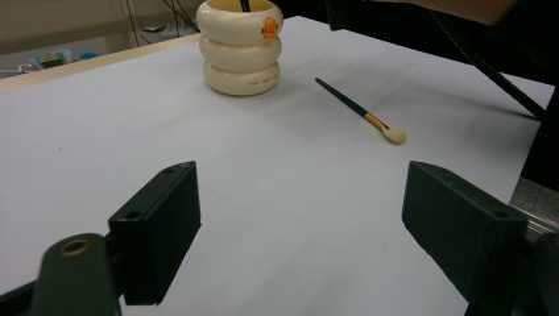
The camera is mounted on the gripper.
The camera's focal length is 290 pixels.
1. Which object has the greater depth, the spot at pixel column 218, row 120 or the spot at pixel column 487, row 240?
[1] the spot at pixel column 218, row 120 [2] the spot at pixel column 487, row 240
[1] the spot at pixel column 218, row 120
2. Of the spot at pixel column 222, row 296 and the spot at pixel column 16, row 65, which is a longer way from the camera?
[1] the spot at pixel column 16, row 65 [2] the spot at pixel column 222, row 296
[1] the spot at pixel column 16, row 65
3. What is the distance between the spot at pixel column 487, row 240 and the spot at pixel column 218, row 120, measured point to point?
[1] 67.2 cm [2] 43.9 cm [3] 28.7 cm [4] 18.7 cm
[3] 28.7 cm
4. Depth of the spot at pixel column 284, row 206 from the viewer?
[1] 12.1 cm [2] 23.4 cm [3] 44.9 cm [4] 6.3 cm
[2] 23.4 cm
